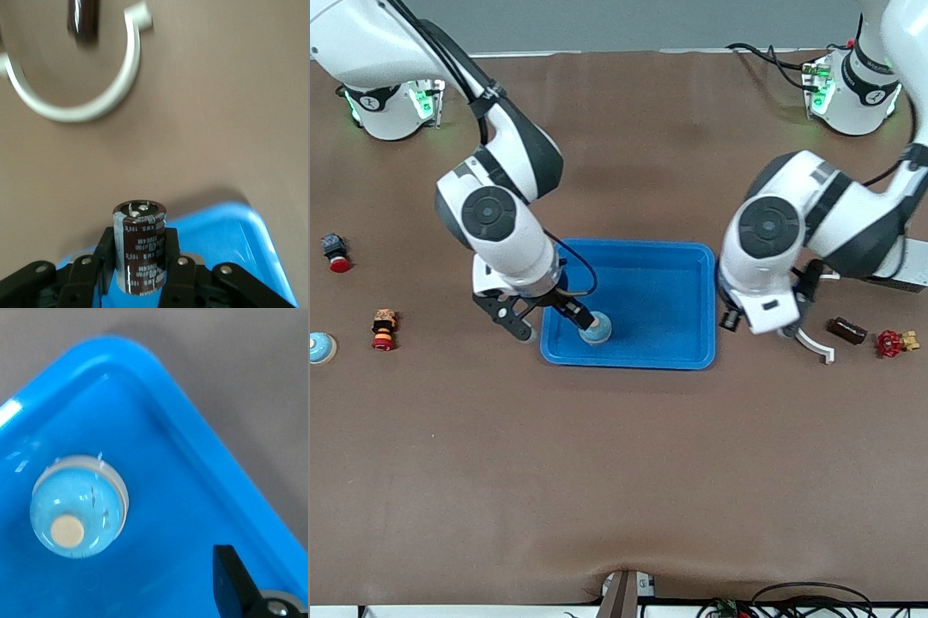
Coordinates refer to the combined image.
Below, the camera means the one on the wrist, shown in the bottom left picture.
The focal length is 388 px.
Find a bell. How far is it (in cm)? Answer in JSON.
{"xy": [79, 511], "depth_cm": 22.6}
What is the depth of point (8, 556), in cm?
28.1
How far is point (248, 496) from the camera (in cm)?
22.3
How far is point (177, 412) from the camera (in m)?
0.217
